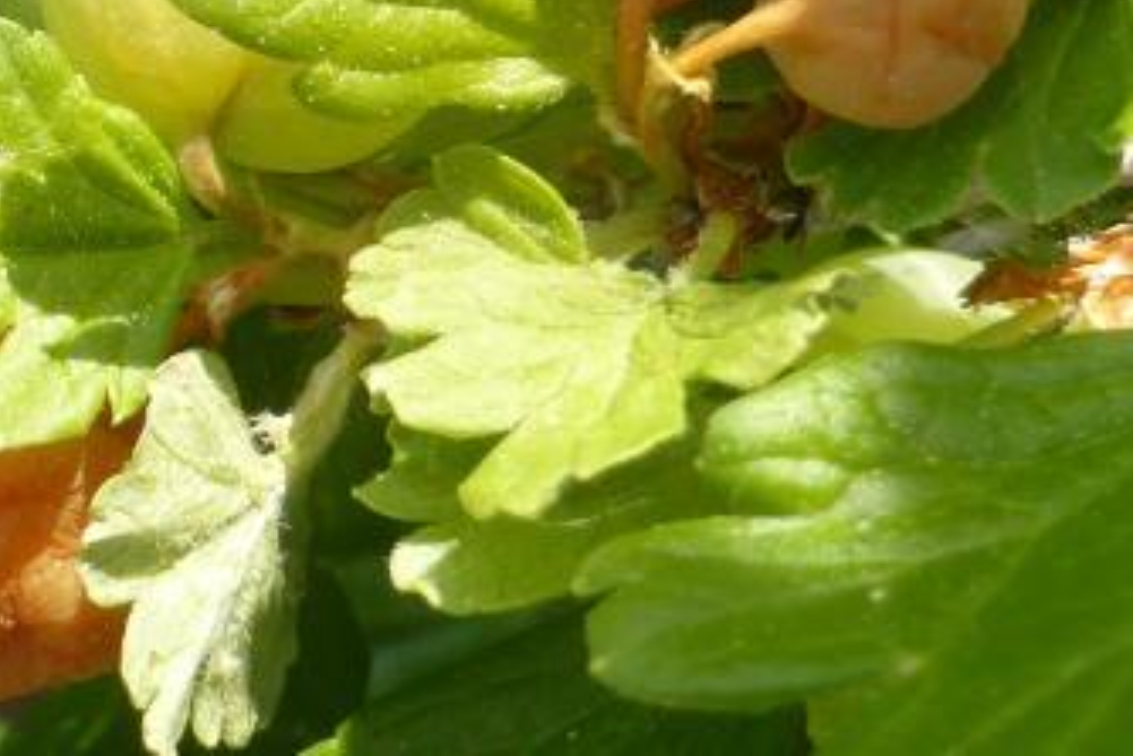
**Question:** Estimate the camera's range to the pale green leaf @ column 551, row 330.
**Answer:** Maybe 12.6 centimetres.

